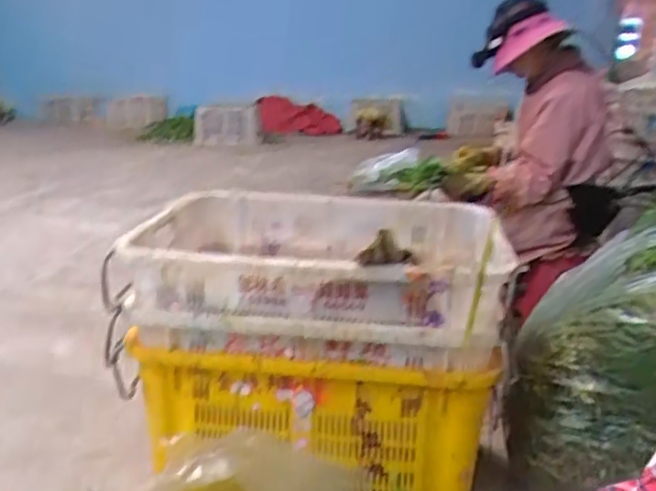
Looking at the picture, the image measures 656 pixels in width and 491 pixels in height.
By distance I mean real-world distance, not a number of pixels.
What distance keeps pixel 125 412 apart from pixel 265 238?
0.544 m

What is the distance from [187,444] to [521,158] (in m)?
1.381

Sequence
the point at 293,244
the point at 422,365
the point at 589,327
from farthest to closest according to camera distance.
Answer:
the point at 293,244 > the point at 589,327 > the point at 422,365

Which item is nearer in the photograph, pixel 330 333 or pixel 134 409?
pixel 330 333

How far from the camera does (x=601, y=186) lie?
1972 mm

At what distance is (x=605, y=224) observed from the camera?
2.042m

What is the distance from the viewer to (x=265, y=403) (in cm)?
116.4

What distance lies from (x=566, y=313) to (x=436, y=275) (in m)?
0.420

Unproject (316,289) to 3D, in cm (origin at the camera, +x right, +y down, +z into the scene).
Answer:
(-1.9, 7.2, 105.4)

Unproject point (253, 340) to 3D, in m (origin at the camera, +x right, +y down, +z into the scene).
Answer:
(-0.130, 0.165, 1.098)

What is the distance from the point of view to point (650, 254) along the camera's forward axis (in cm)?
123.5

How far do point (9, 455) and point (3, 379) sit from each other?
1.488 feet

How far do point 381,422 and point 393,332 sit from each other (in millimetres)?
186

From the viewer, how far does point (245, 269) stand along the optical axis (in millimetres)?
1062

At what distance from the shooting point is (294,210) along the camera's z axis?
5.085 feet

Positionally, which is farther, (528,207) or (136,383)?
(528,207)

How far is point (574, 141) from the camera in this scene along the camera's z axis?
1.855m

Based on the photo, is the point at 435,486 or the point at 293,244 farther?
the point at 293,244

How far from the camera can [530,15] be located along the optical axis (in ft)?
6.303

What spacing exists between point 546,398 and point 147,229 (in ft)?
2.893

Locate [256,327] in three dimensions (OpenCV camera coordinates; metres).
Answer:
(-0.125, 0.142, 1.097)

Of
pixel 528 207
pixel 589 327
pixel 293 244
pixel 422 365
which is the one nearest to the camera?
pixel 422 365

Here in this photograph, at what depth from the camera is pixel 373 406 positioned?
1121 mm
